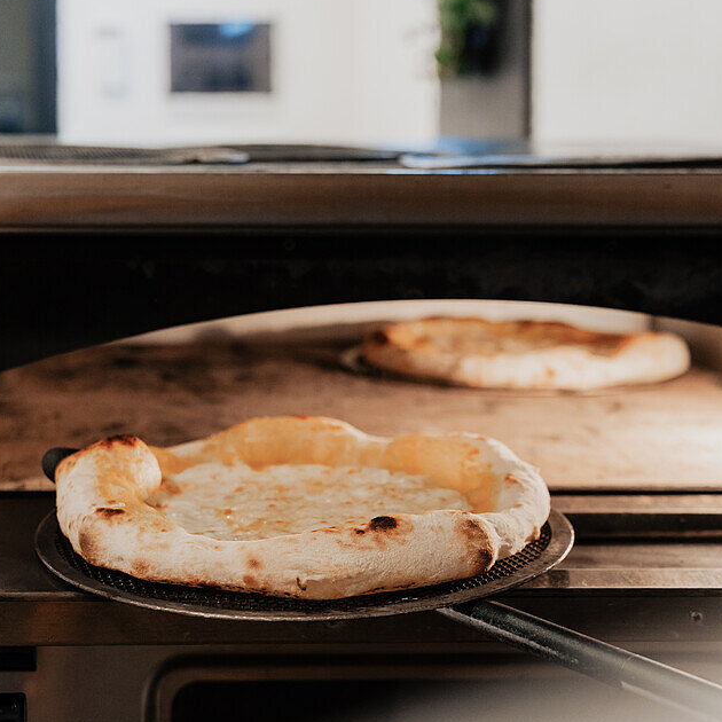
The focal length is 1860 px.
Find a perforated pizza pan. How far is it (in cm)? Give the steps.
Position in the image: (289, 606)
Edge pixels: (55, 575), (570, 549)
Span in the image = √((570 − 55)² + (575 − 549)²) = 516 px
Physical span ≈ 31.7 cm
Distance from the camera = focal length × physical span ÷ span in the image = 1860 × 31.7 ÷ 516 = 114.3 cm
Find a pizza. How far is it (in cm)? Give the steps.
Position in the image: (303, 508)
Edge pixels: (56, 508), (548, 508)
Span in the image = 548 − 56 = 492 px
Physical span ≈ 33.3 cm
Distance from the camera = focal length × physical span ÷ span in the image = 1860 × 33.3 ÷ 492 = 125.9 cm
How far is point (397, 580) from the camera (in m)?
1.16
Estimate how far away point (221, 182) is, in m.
1.29
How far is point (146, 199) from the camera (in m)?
1.29
